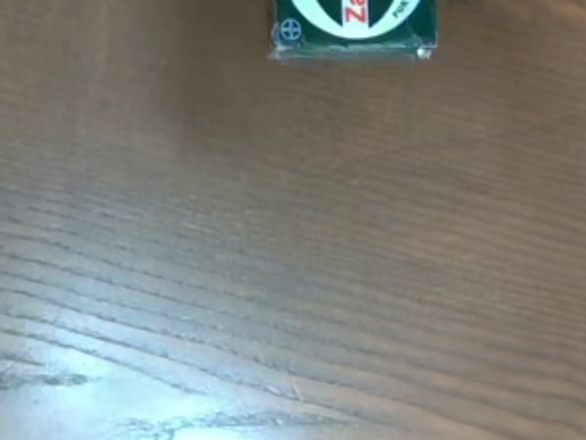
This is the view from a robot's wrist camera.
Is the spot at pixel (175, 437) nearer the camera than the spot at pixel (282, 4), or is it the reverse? spot at pixel (282, 4)
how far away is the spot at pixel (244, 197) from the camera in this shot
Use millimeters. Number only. 263
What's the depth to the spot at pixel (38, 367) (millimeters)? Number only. 261
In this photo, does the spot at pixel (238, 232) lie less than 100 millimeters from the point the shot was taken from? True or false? False
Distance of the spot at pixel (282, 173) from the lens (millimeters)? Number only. 264
